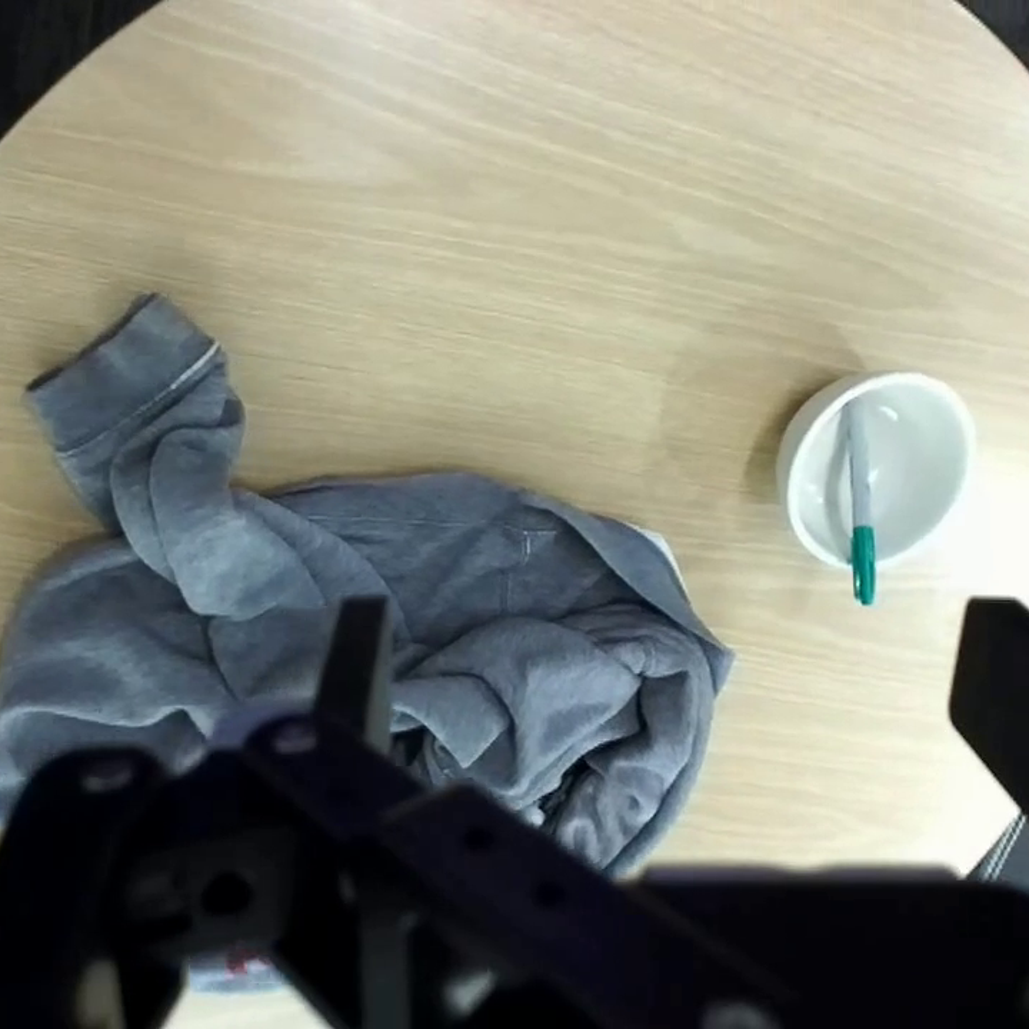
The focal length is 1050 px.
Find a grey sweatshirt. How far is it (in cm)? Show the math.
Pixel: (562, 662)
Edges: (56, 558), (707, 734)
Span in pixels = sqrt((707 - 56)^2 + (734 - 558)^2) = 674 px
Physical span ≈ 41.0 cm
Depth = focal length * physical span / span in pixels = 1050 * 41.0 / 674 = 63.9 cm
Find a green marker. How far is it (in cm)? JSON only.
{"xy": [848, 416], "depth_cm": 68.3}
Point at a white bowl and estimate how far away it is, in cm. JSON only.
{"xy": [918, 419], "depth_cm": 67.8}
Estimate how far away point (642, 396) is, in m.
0.666
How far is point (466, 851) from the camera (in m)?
0.090
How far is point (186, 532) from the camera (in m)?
0.559
